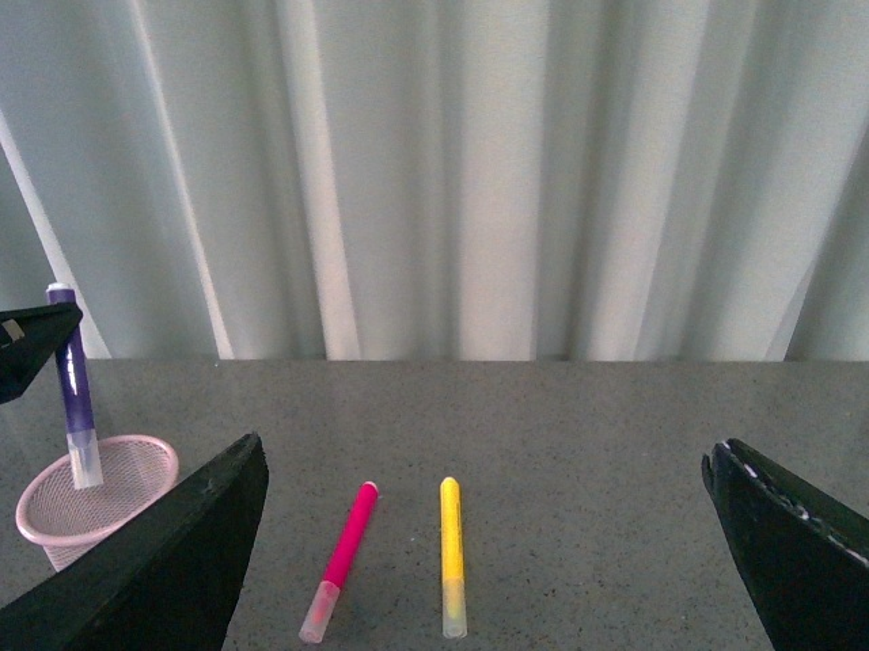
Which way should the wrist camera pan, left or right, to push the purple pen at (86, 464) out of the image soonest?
Right.
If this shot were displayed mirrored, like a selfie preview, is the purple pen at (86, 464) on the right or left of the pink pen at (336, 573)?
Right.
